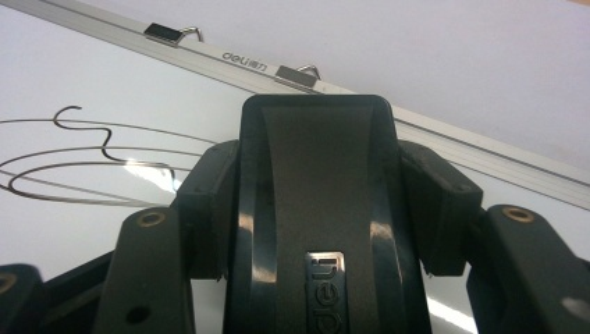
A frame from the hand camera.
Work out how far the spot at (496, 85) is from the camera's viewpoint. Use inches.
6.2

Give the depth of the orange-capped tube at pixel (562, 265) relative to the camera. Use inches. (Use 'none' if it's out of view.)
none

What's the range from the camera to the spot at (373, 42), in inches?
6.6

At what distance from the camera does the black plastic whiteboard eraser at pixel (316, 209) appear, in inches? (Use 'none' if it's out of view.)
2.9

